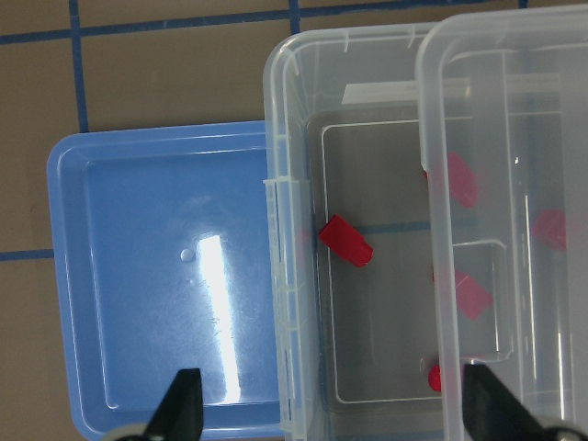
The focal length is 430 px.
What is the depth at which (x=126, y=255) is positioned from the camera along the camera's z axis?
0.472m

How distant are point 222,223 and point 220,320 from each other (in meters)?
0.108

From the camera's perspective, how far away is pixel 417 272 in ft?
1.529

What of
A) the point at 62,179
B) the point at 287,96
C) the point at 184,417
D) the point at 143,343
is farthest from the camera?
the point at 143,343

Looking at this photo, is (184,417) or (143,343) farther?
(143,343)

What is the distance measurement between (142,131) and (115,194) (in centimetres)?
8.0

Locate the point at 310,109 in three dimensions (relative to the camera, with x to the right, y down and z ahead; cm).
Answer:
(1.5, -11.6, 43.9)

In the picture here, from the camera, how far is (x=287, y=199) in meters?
0.298

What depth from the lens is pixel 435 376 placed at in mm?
448

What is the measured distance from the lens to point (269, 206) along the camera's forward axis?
0.305 m

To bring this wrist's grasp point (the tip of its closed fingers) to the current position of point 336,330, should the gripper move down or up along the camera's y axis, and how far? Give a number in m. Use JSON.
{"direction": "down", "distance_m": 0.062}

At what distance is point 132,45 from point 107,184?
0.153 meters

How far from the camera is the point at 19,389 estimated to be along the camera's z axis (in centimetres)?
48.5

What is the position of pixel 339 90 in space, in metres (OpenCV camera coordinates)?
(0.039, -0.120, 0.388)

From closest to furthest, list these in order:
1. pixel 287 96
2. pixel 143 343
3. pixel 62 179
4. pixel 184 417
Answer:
pixel 184 417
pixel 287 96
pixel 62 179
pixel 143 343

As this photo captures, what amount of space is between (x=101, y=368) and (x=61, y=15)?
392 mm

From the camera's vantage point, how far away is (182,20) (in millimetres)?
457

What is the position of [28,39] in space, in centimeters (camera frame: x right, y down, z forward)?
(-29.2, -20.0, 46.2)

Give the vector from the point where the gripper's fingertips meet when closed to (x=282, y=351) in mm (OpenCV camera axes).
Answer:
(-23, 36, 148)

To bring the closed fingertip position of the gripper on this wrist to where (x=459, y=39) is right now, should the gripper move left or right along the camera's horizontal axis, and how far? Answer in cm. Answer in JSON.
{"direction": "right", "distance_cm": 10.1}

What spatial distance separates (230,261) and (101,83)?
0.785ft

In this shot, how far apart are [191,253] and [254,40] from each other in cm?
24.0

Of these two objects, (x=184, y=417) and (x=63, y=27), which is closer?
(x=184, y=417)

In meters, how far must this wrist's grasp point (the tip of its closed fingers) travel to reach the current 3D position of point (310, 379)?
0.176

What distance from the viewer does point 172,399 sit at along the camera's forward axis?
12.3cm

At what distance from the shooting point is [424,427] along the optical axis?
18.73 inches

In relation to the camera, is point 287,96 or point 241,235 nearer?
point 287,96
